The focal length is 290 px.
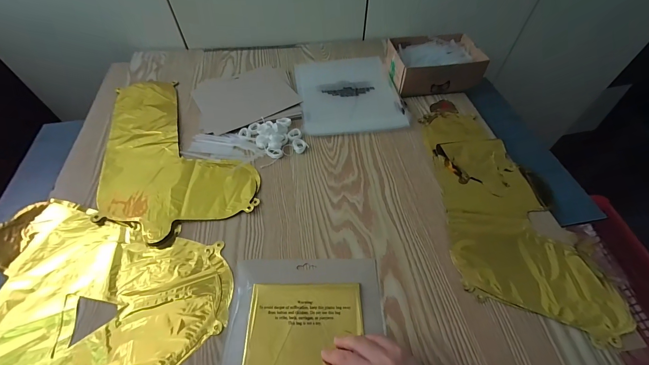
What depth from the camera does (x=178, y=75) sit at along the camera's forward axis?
0.684 meters

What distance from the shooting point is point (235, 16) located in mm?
709

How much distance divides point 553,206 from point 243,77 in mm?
690

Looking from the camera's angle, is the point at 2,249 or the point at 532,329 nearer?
the point at 532,329

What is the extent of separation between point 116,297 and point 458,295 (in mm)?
455

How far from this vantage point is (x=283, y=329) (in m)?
0.350

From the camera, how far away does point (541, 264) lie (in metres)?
0.403

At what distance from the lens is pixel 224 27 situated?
28.39 inches

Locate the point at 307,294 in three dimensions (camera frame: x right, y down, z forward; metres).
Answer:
(-0.022, 0.147, 0.376)

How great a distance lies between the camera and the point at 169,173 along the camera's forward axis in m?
0.503

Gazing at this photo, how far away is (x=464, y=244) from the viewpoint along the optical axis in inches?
16.72

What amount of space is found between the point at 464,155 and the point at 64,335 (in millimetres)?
645

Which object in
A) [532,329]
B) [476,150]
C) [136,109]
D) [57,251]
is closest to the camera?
[532,329]

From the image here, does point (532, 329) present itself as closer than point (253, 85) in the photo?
Yes

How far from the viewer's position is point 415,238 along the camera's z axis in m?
0.433

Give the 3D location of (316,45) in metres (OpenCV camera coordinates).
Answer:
(-0.021, -0.368, 0.769)

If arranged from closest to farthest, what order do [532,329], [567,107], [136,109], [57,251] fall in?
[532,329] < [57,251] < [136,109] < [567,107]

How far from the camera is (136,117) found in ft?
1.940

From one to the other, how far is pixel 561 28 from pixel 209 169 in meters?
1.288

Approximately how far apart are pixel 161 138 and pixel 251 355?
1.407ft

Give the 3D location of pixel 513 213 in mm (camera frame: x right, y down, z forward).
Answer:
(302, 49, 458)

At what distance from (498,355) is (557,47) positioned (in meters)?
1.202

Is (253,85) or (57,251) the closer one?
(57,251)
